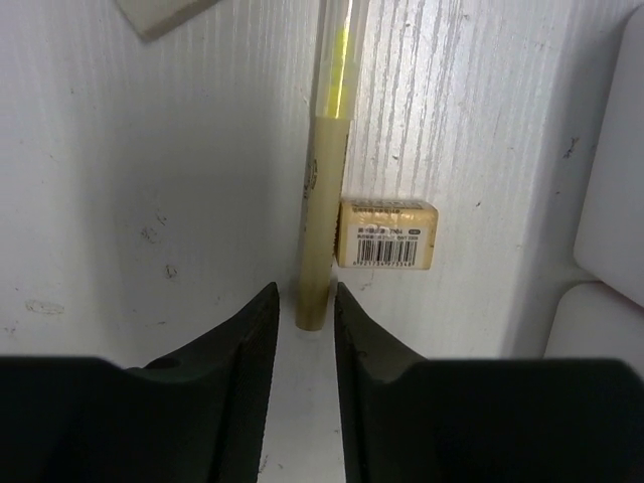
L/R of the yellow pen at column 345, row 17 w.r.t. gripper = Right.
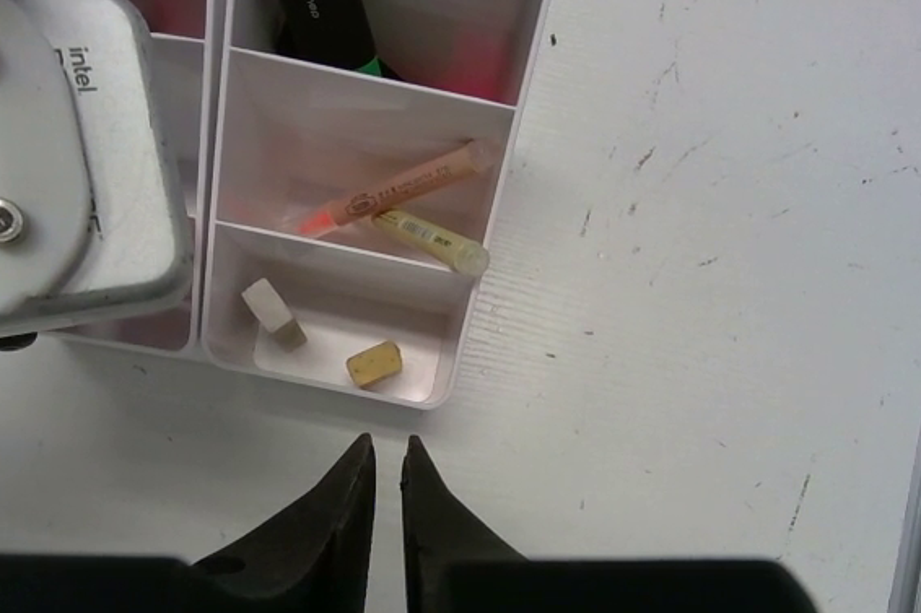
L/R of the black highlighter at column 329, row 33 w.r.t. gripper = Left.
